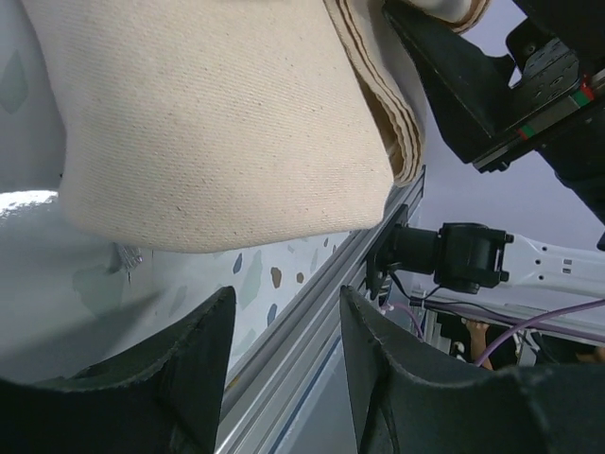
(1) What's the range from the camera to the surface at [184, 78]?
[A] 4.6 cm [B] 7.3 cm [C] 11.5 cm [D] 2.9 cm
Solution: [B]
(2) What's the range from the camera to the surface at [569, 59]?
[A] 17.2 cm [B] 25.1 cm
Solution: [A]
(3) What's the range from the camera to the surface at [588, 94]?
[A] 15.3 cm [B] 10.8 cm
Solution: [A]
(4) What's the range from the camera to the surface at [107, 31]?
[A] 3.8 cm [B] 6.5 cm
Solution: [B]
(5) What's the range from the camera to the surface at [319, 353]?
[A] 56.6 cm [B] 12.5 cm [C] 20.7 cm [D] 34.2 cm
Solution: [D]
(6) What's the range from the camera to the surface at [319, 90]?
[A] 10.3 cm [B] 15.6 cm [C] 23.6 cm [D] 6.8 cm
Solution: [A]
